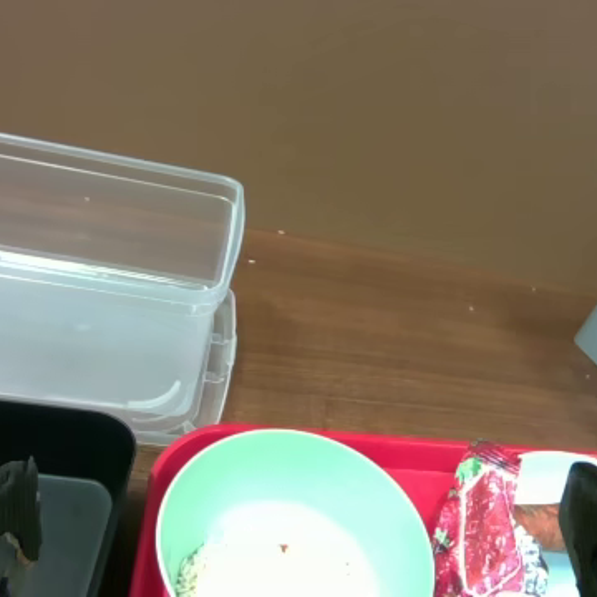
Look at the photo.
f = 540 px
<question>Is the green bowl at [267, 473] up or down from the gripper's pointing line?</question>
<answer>Down.</answer>
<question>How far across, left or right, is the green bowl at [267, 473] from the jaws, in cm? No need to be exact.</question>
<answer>Left 2 cm.</answer>
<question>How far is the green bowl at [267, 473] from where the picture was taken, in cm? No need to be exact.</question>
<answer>Around 28 cm.</answer>
